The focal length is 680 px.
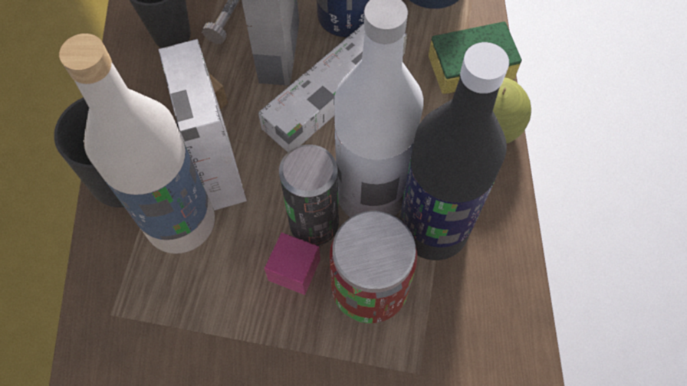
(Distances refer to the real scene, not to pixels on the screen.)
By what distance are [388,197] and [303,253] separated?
3.97 inches

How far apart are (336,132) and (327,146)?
0.167 metres

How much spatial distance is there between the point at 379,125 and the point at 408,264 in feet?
0.413

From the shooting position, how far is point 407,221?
0.674 metres

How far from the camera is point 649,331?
1.533m

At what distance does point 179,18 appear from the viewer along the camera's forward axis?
0.786 metres

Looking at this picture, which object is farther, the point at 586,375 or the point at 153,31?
the point at 586,375

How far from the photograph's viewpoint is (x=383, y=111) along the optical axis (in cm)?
54.7

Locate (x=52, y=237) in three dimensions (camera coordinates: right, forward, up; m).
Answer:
(-0.531, 1.245, -0.081)

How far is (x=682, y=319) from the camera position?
154.4cm

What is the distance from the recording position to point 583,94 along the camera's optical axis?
5.894ft

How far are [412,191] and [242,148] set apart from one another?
0.244 metres

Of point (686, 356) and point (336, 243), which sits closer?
point (336, 243)

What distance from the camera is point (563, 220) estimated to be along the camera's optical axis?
1.647 metres

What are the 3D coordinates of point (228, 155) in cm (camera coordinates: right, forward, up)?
(-11.0, 64.8, 3.5)

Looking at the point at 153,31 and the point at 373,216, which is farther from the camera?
the point at 153,31

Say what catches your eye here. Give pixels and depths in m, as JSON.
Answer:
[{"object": "can", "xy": [310, 193], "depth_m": 0.605}, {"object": "block", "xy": [293, 263], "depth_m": 0.673}, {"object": "bottle", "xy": [376, 116], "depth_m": 0.551}, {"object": "box", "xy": [202, 123], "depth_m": 0.589}]

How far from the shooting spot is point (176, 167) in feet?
1.925
